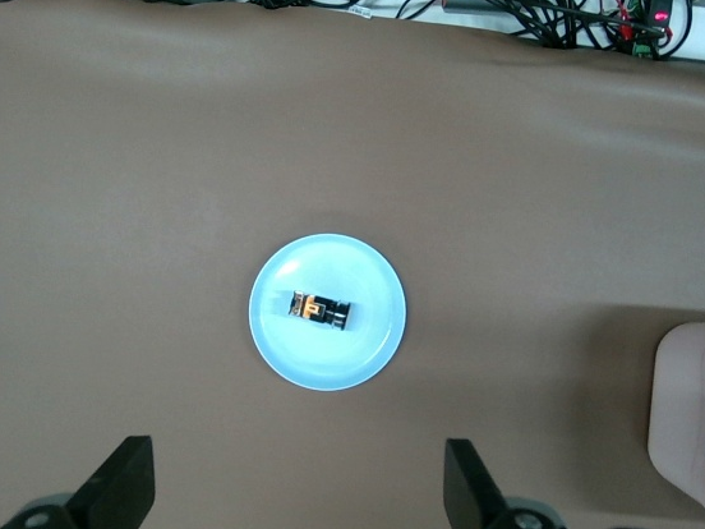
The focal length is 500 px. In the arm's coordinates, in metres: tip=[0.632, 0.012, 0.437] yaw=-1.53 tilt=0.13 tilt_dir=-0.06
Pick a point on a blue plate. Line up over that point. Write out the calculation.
Blue plate: at (321, 357)
Spot straight below the gripper: (317, 343)
Gap right in the image ≈ 0.004 m
Gap up in the image ≈ -0.017 m
Image right, in the arm's axes = (cos(yaw), sin(yaw)) = (cos(-1.53), sin(-1.53)) = (0.041, -0.999)
Image up, in the arm's axes = (-sin(yaw), cos(yaw)) = (0.999, 0.041)
Move = gap right × image right + gap up × image up = 0.004 × (0.041, -0.999) + (-0.017) × (0.999, 0.041) = (-0.017, -0.005) m
New position = tip + move = (0.632, 0.012) + (-0.017, -0.005) = (0.615, 0.007) m
Distance to move = √((-0.017)² + (-0.005)²) = 0.018 m
Lined up before the move (within 0.02 m)? 0.018 < 0.02, so yes
